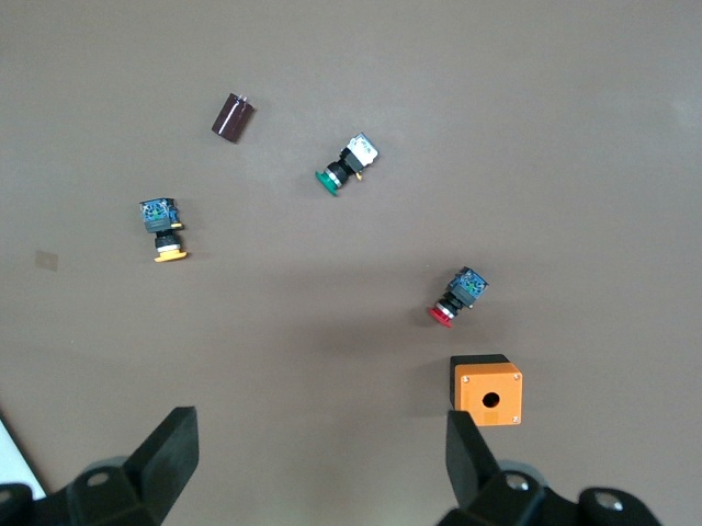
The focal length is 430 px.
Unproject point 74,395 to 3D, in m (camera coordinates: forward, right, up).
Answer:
(0.599, -0.398, -0.186)

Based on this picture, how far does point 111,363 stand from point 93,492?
1.864 feet

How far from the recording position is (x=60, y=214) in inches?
21.81

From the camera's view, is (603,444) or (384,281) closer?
(384,281)

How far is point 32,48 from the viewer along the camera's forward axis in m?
0.52

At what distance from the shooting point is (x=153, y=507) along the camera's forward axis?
0.12 meters

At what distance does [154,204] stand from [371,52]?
328 mm

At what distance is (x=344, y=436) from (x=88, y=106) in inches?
21.86

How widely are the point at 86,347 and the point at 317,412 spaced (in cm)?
33.5

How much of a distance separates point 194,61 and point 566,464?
74.4cm

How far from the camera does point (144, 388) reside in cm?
59.6

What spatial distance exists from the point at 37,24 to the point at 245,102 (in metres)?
0.27

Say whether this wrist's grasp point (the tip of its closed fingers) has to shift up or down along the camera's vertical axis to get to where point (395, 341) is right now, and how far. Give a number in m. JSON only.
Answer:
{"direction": "down", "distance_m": 0.045}

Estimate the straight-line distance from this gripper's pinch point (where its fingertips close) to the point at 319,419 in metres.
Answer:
0.47

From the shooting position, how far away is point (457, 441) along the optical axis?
5.09 inches

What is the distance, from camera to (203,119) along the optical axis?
53.2cm

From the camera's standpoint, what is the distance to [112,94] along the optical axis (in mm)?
528

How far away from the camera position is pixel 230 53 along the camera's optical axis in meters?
0.52

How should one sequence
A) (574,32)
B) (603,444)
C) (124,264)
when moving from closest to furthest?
(574,32), (124,264), (603,444)

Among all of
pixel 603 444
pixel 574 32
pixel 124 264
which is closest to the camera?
pixel 574 32

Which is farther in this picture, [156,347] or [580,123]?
[156,347]

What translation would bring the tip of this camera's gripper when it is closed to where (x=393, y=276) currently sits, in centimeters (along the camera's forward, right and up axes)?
(40.1, 6.3, 4.4)

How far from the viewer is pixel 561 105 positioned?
0.53 metres

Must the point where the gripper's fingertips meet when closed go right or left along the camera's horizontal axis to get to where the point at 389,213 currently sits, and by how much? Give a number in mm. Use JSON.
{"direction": "right", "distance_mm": 57}

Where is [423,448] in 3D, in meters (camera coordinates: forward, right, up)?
(0.608, 0.101, -0.265)

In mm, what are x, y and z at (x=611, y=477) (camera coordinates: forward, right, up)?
(612, 375, -310)

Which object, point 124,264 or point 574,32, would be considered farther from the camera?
point 124,264
